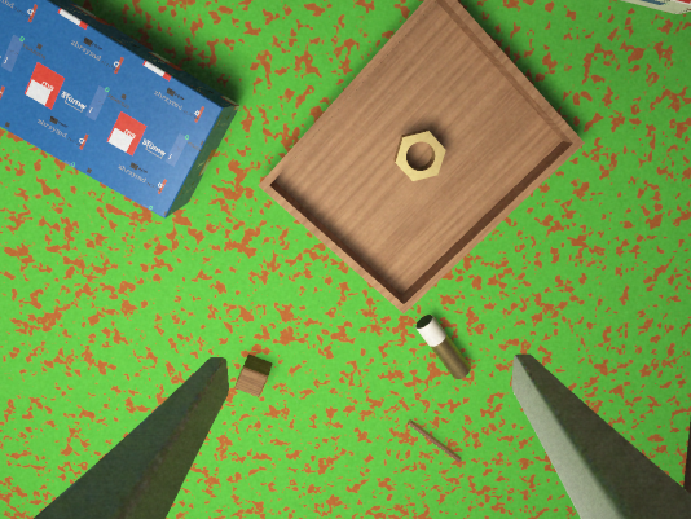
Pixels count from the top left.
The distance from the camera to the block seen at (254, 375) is 48 cm.
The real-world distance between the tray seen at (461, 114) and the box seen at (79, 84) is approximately 30 cm.
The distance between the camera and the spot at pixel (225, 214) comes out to 46 cm.
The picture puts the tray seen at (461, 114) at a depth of 42 cm.
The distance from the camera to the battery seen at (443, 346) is 48 cm.
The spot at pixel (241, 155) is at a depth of 44 cm.
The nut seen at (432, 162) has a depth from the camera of 42 cm.
